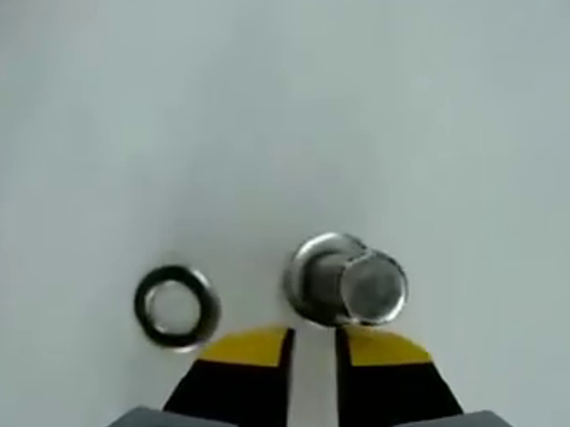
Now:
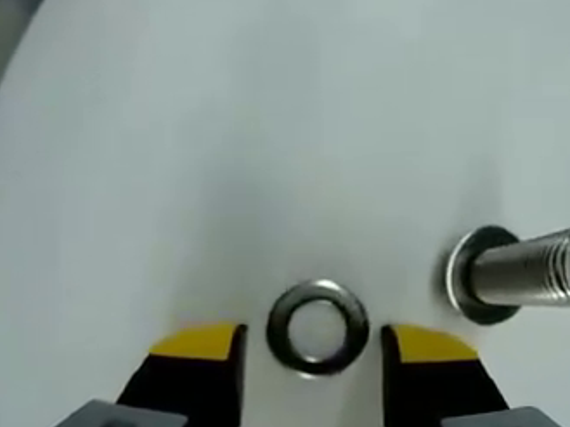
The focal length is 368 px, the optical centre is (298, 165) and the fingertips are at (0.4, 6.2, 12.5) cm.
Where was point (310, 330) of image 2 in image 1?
[167, 306]
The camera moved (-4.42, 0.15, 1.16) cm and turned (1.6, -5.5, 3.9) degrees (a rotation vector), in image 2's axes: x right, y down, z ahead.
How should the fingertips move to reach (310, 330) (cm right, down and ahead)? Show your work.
Match in image 1: (167, 306)
Lens distortion: too large to triangulate
Estimated depth ≈ 12.0 cm
Right of the camera ≈ 0.4 cm
Down from the camera ≈ 5.8 cm
From the fingertips = (right, down, depth) - fingertips = (0.4, 5.8, 12.0) - (0.4, 6.2, 12.5) = (0.0, -0.4, -0.5) cm
Between the fingers? yes
